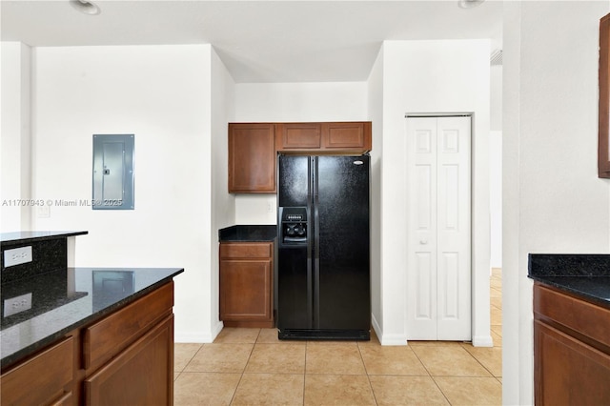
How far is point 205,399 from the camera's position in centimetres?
201

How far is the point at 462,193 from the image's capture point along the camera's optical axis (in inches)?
111

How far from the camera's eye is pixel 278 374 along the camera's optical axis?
2.32m

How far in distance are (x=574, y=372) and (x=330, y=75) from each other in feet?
10.7

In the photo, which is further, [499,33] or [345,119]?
[345,119]

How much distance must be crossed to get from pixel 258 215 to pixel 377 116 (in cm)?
179

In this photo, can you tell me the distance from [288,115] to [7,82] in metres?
2.69

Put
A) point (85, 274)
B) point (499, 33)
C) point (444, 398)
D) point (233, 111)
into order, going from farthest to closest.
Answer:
point (233, 111) > point (499, 33) > point (444, 398) > point (85, 274)

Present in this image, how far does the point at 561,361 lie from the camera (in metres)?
1.28

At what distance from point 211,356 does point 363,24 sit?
302cm

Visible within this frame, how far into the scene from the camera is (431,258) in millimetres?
2842

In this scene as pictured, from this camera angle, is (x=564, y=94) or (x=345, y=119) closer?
(x=564, y=94)

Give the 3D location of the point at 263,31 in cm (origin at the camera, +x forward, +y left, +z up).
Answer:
(261, 35, 146)

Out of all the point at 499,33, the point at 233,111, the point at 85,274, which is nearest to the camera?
the point at 85,274

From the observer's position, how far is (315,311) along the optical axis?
2.91 meters

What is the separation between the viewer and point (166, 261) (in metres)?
2.86

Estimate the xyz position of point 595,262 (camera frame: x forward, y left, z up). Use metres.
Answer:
(1.46, -1.38, -0.28)

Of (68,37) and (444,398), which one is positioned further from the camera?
(68,37)

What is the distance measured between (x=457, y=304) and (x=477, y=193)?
1.03 m

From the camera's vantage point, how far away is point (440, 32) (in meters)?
2.64

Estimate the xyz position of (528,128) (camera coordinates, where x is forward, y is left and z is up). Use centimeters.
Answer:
(150, -109, 37)

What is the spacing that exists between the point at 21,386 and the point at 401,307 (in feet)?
8.61

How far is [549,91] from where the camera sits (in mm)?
1488
